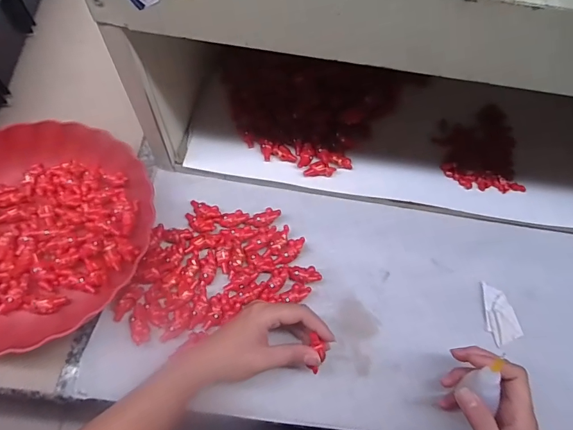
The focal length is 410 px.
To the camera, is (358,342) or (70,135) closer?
(358,342)

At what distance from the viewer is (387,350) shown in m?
0.42

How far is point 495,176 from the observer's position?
0.49 metres

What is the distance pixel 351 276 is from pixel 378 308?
0.141ft

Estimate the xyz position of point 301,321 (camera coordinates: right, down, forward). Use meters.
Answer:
(0.014, 0.096, 0.375)

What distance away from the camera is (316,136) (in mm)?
494

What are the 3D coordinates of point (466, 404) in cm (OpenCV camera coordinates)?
(14.8, 15.5, 33.6)

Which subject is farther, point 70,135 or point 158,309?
point 70,135

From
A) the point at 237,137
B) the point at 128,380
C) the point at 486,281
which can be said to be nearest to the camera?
the point at 128,380

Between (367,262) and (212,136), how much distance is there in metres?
0.24

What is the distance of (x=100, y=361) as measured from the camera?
1.316 feet

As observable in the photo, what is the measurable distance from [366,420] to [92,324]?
28.2 cm

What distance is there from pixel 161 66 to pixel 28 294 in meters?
0.30

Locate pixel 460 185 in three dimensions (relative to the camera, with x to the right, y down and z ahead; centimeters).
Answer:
(21.2, -3.6, 48.5)

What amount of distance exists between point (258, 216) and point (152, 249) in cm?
11.9

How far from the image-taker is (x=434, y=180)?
0.49 meters

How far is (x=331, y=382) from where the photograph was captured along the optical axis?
402 mm

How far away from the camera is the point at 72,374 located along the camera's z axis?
0.40 m

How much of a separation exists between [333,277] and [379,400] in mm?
127

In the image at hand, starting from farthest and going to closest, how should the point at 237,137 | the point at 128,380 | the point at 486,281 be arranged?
the point at 237,137, the point at 486,281, the point at 128,380

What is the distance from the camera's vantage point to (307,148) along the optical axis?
0.49m

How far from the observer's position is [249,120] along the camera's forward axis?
512 mm

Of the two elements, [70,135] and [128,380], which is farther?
[70,135]
